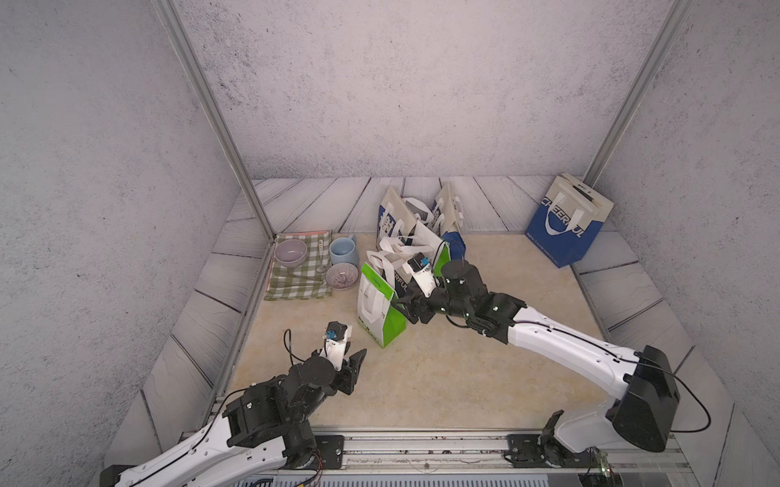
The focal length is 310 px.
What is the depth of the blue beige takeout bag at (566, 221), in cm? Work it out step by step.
Actual span ~ 29.0 cm
Opposite edges: (545, 258), (588, 184)
Apparent span = sqrt((588 - 545)**2 + (258 - 184)**2) = 86 px
Depth = focal length * actual span / apparent span = 310 * 29.0 / 86 = 104.5 cm
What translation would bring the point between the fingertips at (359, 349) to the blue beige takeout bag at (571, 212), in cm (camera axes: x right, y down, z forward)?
65.1, -35.8, 28.6
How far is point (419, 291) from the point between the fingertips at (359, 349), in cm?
20.0
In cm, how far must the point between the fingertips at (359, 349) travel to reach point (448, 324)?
21.3
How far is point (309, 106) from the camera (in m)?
0.895
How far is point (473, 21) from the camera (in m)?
0.746
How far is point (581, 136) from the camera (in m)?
0.963
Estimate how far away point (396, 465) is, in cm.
73.7
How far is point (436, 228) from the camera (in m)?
0.998
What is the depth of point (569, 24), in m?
0.750
